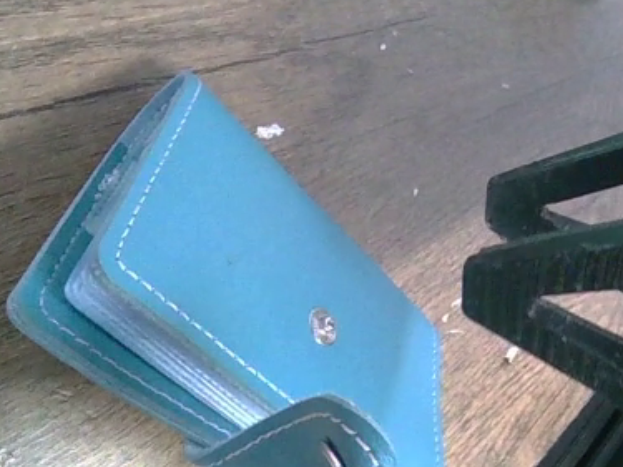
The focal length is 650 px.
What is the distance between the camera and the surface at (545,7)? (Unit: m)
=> Estimated at 0.300 m.
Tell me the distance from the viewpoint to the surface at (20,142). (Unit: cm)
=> 14.5 cm from the camera.
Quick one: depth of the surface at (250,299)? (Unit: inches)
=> Looks like 5.2 in.
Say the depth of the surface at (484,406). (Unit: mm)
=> I'd estimate 233 mm.
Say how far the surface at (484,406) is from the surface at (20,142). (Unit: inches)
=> 6.9 in or so.
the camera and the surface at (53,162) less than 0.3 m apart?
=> yes
